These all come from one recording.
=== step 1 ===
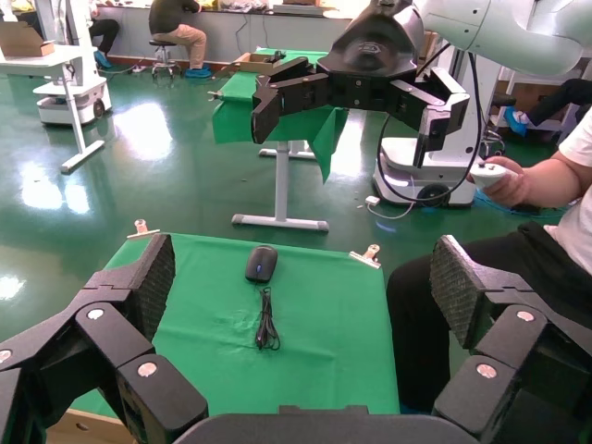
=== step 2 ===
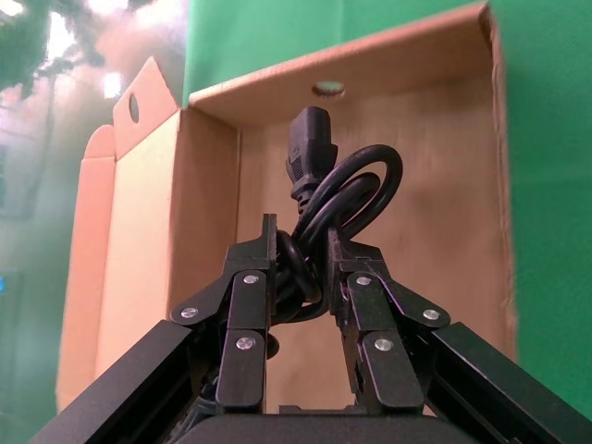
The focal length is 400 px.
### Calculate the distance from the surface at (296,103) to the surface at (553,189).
Approximately 14.9cm

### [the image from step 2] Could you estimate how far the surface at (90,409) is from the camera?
Approximately 7.5cm

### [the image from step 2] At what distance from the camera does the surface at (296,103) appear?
Approximately 25.7cm

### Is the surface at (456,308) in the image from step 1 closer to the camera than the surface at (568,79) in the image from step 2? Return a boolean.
True

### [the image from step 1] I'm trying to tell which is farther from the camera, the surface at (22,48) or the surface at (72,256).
The surface at (22,48)

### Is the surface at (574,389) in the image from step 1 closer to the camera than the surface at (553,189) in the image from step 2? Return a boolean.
True

